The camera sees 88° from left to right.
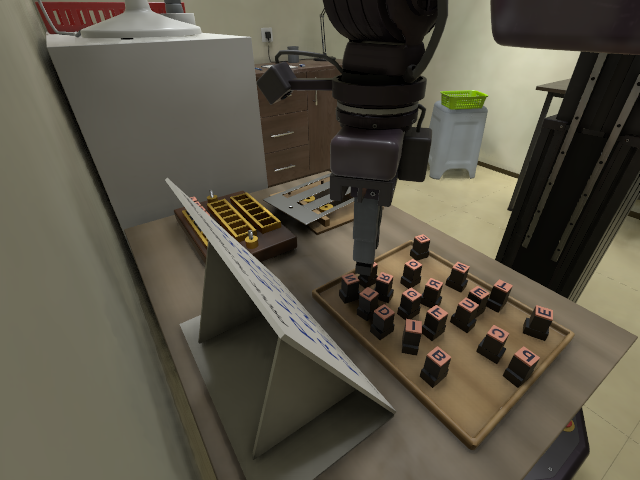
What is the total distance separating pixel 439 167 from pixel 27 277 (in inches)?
106.98

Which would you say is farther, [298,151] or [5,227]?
[298,151]

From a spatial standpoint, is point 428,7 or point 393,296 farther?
point 393,296

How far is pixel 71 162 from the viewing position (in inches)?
11.84

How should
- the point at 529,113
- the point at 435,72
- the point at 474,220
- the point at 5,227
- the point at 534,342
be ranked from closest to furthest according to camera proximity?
the point at 5,227 → the point at 534,342 → the point at 474,220 → the point at 529,113 → the point at 435,72

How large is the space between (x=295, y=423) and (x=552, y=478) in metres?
0.75

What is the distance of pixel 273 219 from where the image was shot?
20.68 inches

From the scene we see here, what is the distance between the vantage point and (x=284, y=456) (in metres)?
0.27

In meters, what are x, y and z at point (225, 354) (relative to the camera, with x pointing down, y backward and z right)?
(0.122, -0.353, -0.101)

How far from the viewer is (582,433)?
777 mm

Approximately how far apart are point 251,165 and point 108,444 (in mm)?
652

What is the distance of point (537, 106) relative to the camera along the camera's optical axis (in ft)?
7.60

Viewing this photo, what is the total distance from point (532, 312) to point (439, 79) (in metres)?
3.00

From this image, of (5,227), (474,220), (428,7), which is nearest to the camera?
(5,227)

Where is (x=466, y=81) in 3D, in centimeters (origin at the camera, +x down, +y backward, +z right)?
(-128.0, -267.4, 118.3)

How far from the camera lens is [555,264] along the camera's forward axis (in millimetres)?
671

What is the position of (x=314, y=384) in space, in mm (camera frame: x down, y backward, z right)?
(117, -268, -4)

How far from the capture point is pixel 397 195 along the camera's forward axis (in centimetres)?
237.7

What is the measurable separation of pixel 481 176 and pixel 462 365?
2.64 m

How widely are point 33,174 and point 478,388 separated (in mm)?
361

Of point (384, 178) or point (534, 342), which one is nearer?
point (384, 178)

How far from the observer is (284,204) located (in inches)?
23.23

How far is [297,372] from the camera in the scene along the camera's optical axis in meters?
0.24
